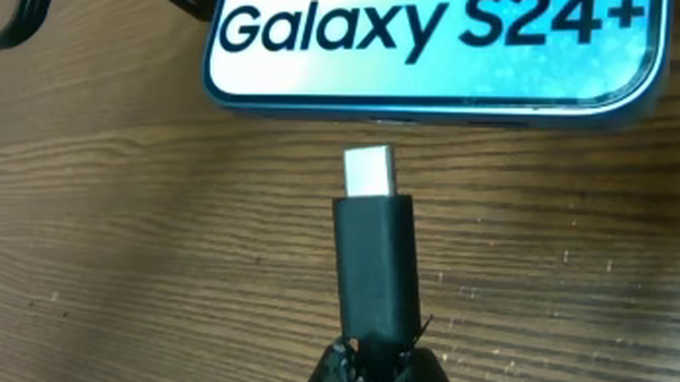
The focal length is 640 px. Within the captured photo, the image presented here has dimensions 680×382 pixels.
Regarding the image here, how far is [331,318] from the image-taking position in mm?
228

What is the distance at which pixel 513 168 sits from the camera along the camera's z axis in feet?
0.66

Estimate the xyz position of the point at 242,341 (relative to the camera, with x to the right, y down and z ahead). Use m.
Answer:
(-0.036, 0.057, 0.252)

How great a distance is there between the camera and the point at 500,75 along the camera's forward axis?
0.09 m

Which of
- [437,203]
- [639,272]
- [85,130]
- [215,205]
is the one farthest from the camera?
[85,130]

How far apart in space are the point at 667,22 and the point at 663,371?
10.9 centimetres

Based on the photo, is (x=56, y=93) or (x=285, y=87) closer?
(x=285, y=87)

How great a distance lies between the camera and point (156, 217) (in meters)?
0.32

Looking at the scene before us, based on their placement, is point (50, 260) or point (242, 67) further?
point (50, 260)

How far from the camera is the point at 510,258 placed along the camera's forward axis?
0.19 m

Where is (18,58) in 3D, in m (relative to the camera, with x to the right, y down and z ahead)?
(-0.259, -0.108, 0.533)

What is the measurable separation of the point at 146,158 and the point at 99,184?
0.135 ft

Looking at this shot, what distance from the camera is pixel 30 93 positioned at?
0.49 m

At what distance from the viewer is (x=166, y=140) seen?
0.34 meters

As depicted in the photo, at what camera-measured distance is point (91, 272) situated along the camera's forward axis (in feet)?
1.11

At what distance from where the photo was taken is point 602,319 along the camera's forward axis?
168mm

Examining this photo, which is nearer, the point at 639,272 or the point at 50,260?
the point at 639,272

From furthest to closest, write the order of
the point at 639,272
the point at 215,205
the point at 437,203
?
the point at 215,205 > the point at 437,203 > the point at 639,272

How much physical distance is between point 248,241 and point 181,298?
42 mm

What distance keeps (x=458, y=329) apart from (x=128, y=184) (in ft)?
0.71

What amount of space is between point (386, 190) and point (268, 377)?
164 mm

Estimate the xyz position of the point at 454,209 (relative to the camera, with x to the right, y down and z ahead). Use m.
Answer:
(0.038, 0.006, 0.210)

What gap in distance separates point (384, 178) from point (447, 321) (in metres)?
0.12
